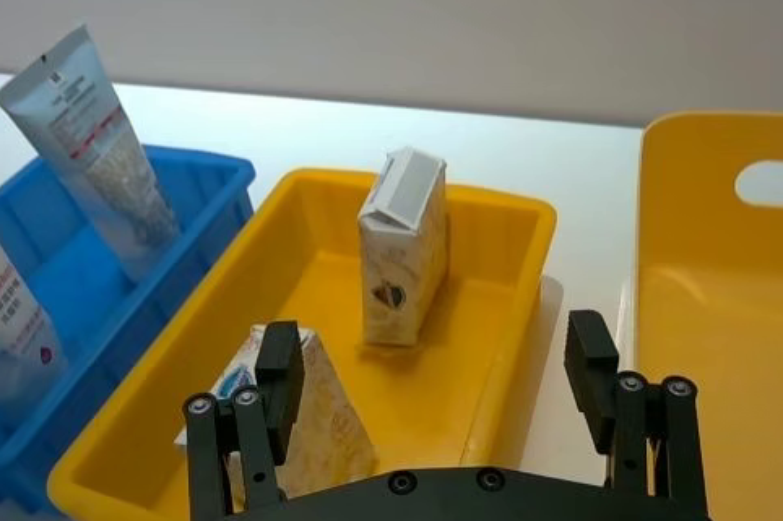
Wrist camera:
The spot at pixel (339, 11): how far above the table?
3.4 in

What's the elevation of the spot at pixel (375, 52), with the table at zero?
1.9 in

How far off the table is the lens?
12.5 in

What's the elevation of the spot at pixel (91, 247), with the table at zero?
0.0 in

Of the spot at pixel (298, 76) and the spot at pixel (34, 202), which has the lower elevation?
The spot at pixel (298, 76)

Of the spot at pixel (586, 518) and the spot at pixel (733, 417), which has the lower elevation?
The spot at pixel (733, 417)

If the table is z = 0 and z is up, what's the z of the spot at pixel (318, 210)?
1.7 in

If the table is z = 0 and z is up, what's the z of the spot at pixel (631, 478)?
8.1 in

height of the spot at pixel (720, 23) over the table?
3.5 in

